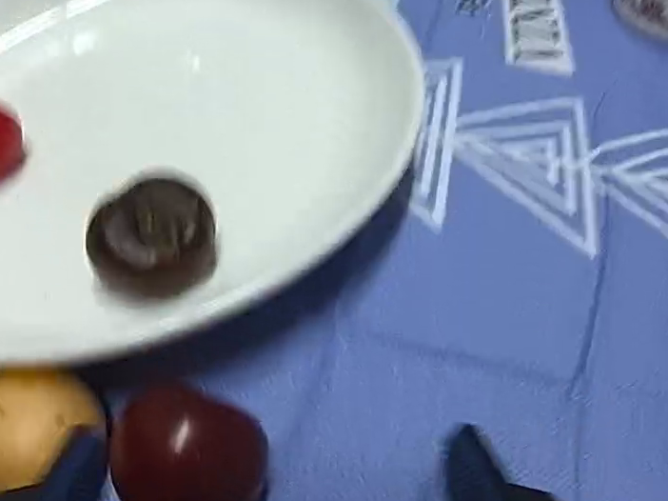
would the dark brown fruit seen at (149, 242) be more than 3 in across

nope

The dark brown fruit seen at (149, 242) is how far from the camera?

approximately 171 mm

